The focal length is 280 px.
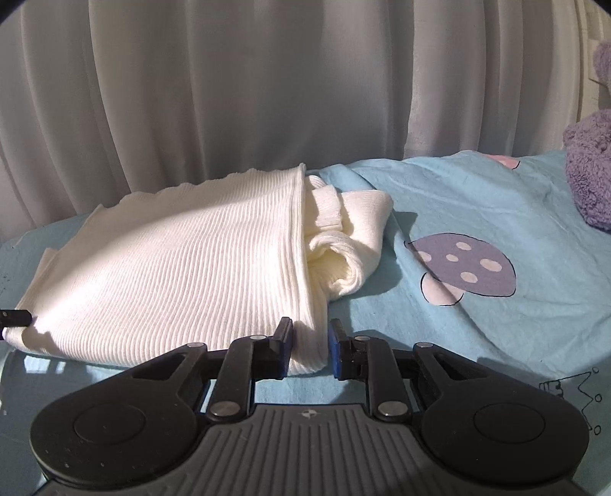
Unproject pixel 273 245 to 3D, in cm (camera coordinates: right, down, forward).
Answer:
(-2.5, -1.0, 19.9)

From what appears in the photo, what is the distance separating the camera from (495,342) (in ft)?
0.49

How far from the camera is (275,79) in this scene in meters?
0.37

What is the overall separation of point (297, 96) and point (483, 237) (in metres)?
0.33

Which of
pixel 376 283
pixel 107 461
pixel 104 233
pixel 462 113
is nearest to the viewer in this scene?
pixel 107 461

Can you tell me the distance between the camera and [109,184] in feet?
1.44

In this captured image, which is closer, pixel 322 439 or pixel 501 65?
pixel 322 439

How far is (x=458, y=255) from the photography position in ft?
0.71

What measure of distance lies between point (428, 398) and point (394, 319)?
0.388 feet

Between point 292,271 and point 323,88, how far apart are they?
346mm

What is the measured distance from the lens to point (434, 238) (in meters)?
0.24

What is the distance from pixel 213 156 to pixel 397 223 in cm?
34.0

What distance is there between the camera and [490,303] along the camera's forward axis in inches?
6.90

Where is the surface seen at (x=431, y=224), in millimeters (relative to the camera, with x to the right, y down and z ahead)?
(116, -34, 254)

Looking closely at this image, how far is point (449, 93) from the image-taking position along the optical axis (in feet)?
1.21

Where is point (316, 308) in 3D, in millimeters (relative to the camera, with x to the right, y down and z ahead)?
(4, 26, 152)

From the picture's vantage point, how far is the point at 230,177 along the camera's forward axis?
35.5 centimetres

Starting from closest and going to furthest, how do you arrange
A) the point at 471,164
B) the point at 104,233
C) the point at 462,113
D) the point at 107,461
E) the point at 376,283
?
the point at 107,461 < the point at 376,283 < the point at 104,233 < the point at 471,164 < the point at 462,113

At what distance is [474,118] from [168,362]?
53.8cm

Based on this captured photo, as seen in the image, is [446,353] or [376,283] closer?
[446,353]

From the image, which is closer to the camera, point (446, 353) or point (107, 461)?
point (107, 461)

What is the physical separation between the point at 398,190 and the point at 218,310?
0.24 m

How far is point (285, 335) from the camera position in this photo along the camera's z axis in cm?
10.9
